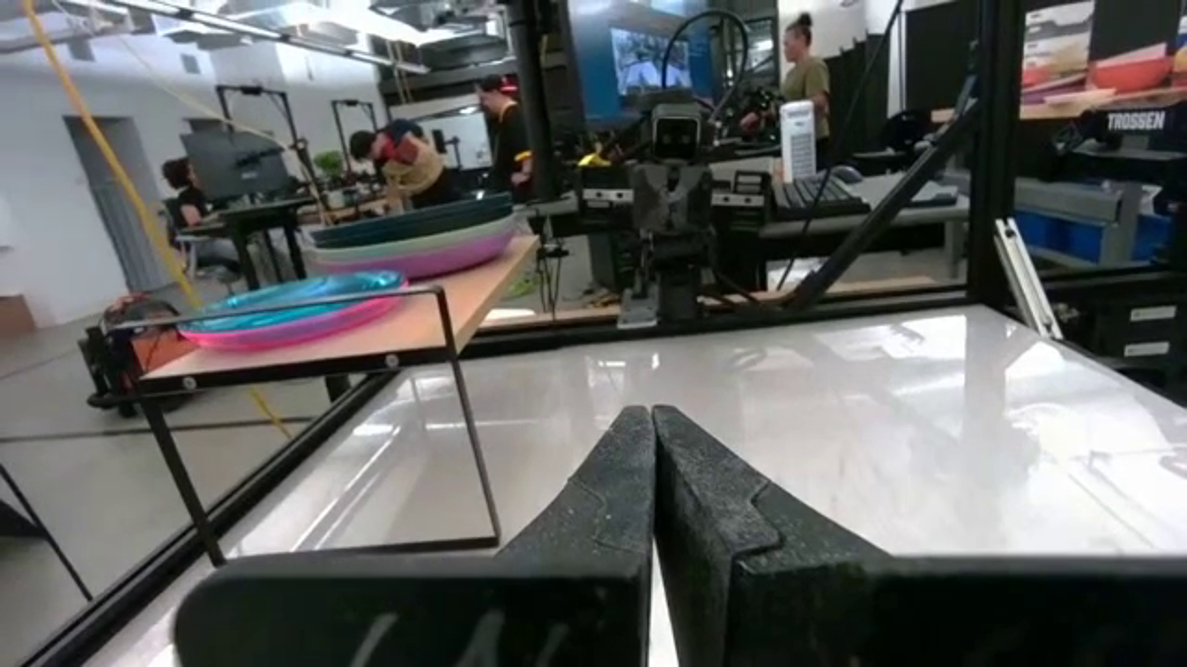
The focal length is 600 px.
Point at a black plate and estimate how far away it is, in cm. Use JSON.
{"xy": [455, 215], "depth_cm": 52.4}
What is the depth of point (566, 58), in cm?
92.9
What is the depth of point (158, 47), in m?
4.22
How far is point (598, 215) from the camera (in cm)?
60.4
